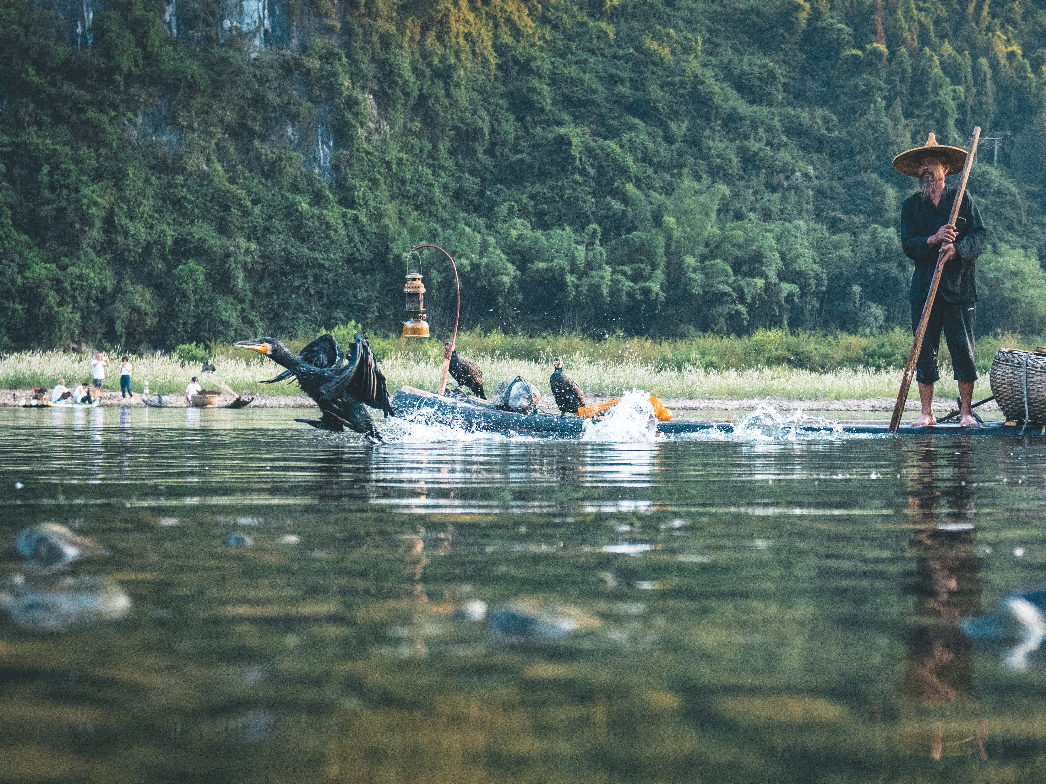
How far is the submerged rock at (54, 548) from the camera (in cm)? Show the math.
Endpoints: (15, 543), (104, 553)
Actual span ≈ 22.9 cm
Apparent span = √((104 − 15)² + (553 − 543)²) = 90 px
Focal length ≈ 1170 px
Depth = focal length × actual span / apparent span = 1170 × 22.9 / 90 = 297.7 cm
